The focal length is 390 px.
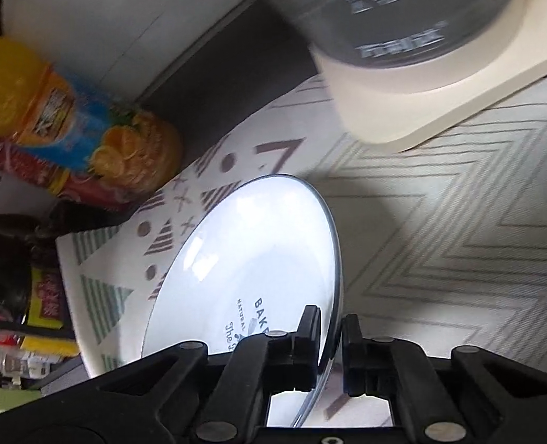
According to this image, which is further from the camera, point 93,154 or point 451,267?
point 93,154

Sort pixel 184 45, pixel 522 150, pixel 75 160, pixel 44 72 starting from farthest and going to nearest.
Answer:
pixel 184 45 > pixel 75 160 > pixel 44 72 > pixel 522 150

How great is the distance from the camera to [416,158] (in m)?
0.22

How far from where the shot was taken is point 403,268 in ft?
0.69

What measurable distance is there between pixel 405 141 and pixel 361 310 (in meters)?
0.10

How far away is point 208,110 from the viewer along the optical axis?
14.11 inches

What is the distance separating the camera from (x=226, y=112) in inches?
13.41

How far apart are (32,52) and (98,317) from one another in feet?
0.85

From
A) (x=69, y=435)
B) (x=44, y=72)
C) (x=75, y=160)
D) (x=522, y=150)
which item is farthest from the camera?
(x=75, y=160)

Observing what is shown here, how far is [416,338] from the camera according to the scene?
19.3 cm

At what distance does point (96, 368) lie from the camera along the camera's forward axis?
1.125 feet

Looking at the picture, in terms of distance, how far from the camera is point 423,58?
0.17 metres

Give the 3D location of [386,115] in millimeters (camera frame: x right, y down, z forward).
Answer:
(65, -63, 216)

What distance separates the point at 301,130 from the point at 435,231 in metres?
0.13

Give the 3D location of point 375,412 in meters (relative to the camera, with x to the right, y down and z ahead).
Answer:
(0.054, 0.108, 0.195)

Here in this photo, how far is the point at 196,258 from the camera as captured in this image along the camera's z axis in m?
0.23

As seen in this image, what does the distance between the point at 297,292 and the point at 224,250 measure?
0.06m

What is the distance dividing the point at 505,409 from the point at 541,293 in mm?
138

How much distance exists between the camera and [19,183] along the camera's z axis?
0.38 metres

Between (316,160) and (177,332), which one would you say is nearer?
(177,332)

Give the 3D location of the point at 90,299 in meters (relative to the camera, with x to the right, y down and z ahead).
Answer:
(-0.191, 0.078, 0.366)

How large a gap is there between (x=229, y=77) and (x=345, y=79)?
0.14 m

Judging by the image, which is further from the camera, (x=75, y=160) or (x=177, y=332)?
(x=75, y=160)
